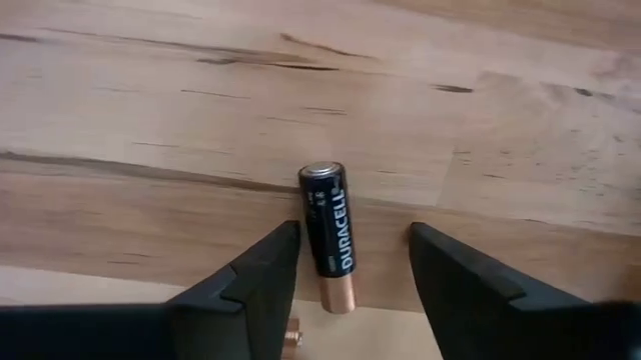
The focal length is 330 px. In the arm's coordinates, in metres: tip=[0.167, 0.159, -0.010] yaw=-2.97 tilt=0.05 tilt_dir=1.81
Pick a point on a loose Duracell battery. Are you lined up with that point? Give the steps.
Loose Duracell battery: pixel (331, 238)
Going straight down, the gripper lands at: (358, 236)
Gap right in the picture: about -0.009 m
Gap up in the picture: about 0.006 m
Picture right, in the arm's axes = (cos(yaw), sin(yaw)) = (cos(-2.97), sin(-2.97)) = (-0.985, -0.171)
Picture up, in the arm's axes = (-sin(yaw), cos(yaw)) = (0.171, -0.985)
Move = gap right * picture right + gap up * picture up = -0.009 * (-0.985, -0.171) + 0.006 * (0.171, -0.985) = (0.010, -0.004) m
New position = tip + move = (0.167, 0.159) + (0.010, -0.004) = (0.177, 0.155) m
Length of the move = sqrt(0.010^2 + (-0.004)^2) = 0.011 m
Lined up (within 0.02 m)? 0.011 < 0.02, so yes
